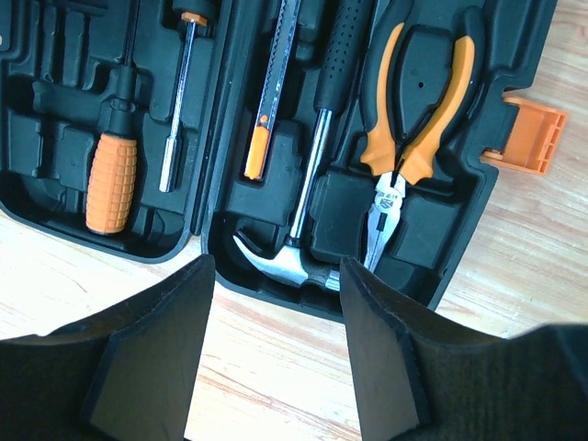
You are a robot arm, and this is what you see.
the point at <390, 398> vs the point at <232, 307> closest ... point at <390, 398>
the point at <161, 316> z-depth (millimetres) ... 88
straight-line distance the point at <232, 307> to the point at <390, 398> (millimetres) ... 193
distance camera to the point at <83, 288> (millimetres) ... 274
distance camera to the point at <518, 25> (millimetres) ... 171
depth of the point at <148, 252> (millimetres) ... 236
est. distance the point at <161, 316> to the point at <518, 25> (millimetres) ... 202
